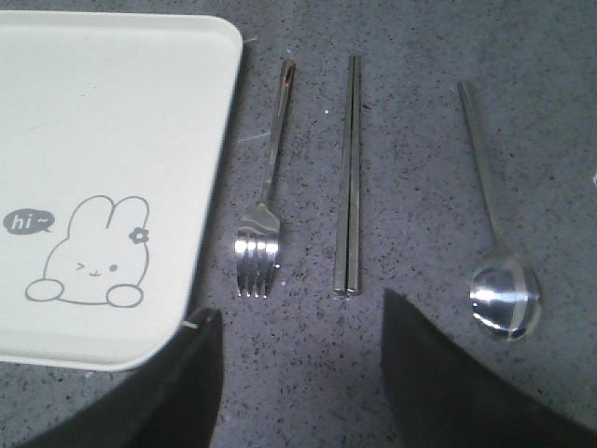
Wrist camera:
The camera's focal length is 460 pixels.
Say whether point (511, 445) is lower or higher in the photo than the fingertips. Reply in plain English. In the photo, point (511, 445) appears lower than the fingertips.
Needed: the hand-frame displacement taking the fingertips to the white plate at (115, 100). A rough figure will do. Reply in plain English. 5 inches to the left, 1 inch up and 9 inches forward to reach the white plate.
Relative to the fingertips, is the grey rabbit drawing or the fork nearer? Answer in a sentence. The fork — that one's closer.
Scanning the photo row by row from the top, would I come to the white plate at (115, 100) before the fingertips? Yes.
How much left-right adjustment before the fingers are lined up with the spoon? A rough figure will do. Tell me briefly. About 4 inches to the right.
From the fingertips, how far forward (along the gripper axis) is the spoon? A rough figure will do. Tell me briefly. Still 5 inches.
